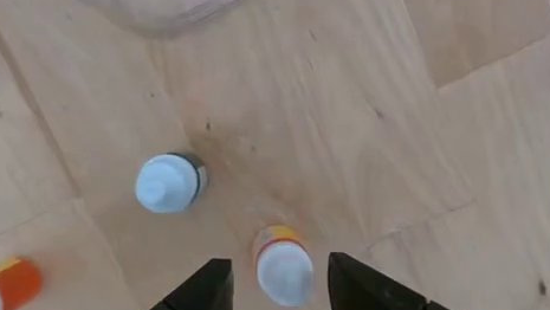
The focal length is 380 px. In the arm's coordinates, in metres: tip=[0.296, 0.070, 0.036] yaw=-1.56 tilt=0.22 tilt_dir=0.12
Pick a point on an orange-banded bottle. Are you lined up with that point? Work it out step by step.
Orange-banded bottle: pixel (283, 267)
Going straight down, the gripper lands at: (280, 265)
Error right in the image ~ 0.000 m
Error up in the image ~ -0.001 m
Image right, in the arm's axes = (cos(yaw), sin(yaw)) = (cos(-1.56), sin(-1.56)) = (0.011, -1.000)
Image up, in the arm's axes = (-sin(yaw), cos(yaw)) = (1.000, 0.011)
Move = error right * image right + error up * image up = 0.000 * (0.011, -1.000) + (-0.001) * (1.000, 0.011) = (-0.001, 0.000) m
Goal = tip + move = (0.296, 0.070) + (-0.001, 0.000) = (0.295, 0.070) m
Length of the move = sqrt((-0.001)**2 + 0.000**2) = 0.001 m
Lined up (within 0.02 m)? 0.001 < 0.02, so yes
